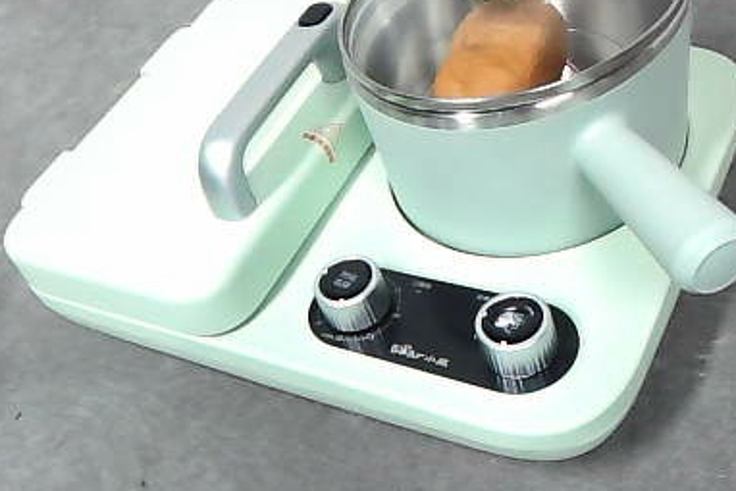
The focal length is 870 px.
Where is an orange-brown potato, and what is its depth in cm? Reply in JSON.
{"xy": [507, 47], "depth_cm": 37.7}
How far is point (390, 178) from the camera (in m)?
0.426
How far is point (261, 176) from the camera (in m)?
0.435
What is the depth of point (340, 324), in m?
0.406
